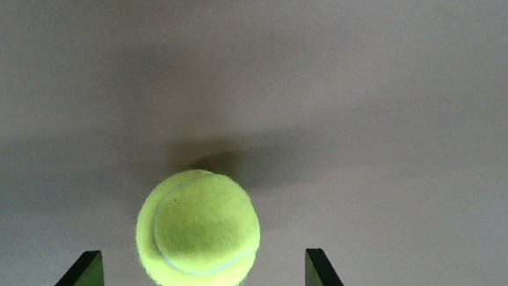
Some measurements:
TCP to the yellow-green tennis ball, side/vertical/depth components? Use inches. Use a full sentence.
For the tool tip to get to the yellow-green tennis ball, move it 0.1 in left, 0.6 in up and 0.1 in back.
